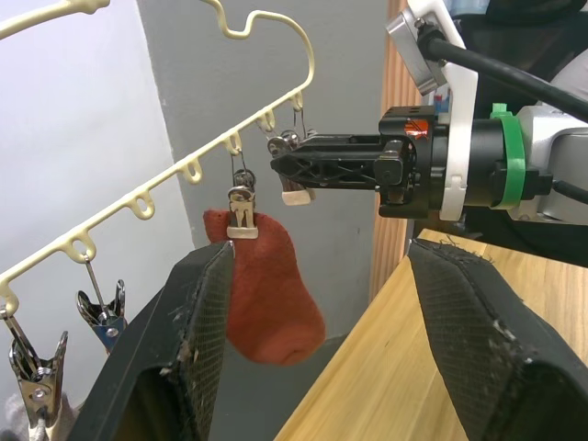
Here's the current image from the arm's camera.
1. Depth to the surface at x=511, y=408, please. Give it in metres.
0.060 metres
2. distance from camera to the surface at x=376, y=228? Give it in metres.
0.533 metres
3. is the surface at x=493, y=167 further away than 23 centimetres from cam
no
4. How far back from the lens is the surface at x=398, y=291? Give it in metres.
0.438 metres
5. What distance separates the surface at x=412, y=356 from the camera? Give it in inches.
14.0 inches
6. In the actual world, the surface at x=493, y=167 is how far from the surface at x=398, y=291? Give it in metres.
0.292 metres
